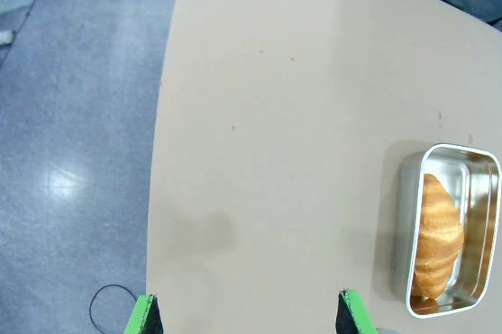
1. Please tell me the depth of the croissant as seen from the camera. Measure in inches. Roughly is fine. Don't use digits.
Twelve inches
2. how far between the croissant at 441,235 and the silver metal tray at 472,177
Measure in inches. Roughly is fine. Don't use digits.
Four inches
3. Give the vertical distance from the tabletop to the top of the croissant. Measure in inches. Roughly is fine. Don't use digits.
Two inches
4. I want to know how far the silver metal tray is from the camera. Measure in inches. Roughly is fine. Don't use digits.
Fourteen inches
